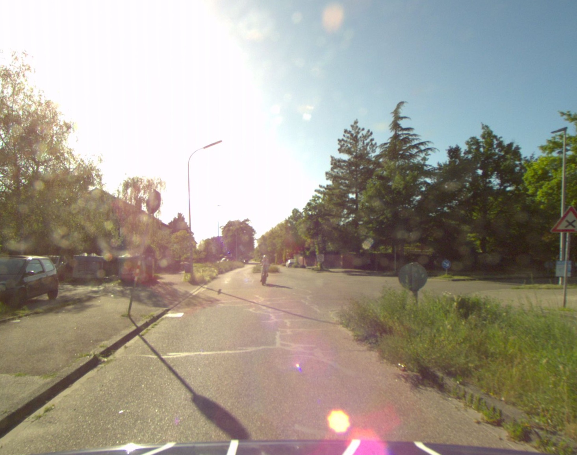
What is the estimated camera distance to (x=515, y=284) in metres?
26.1

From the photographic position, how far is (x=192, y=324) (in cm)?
877

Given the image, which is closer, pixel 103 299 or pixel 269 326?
pixel 269 326

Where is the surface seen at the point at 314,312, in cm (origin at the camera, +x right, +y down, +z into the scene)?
(70, 264, 1114)

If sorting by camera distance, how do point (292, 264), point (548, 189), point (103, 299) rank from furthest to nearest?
point (292, 264) → point (548, 189) → point (103, 299)

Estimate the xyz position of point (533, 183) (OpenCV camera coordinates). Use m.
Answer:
(15.03, -2.57, 25.72)

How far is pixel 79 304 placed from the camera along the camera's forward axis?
10.5m

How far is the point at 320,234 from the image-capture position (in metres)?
43.3

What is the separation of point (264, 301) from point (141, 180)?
572 inches

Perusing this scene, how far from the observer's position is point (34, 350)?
5.31m

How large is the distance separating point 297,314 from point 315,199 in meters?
33.8

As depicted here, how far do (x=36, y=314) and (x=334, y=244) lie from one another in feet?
121

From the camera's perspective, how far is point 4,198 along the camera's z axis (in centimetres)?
1842

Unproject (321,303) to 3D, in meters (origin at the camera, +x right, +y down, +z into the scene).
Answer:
(1.05, 2.80, 13.09)

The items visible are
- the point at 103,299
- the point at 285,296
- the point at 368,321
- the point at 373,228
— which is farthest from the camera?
the point at 373,228

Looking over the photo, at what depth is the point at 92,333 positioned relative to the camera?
6.75 meters

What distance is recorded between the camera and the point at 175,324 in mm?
8773

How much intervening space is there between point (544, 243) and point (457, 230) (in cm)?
1889

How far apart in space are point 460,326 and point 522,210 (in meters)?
41.8

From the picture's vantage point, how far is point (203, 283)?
21405mm

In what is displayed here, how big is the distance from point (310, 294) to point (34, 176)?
63.0ft

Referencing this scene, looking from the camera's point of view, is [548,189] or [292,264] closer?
[548,189]

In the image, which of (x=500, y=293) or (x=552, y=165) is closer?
(x=500, y=293)
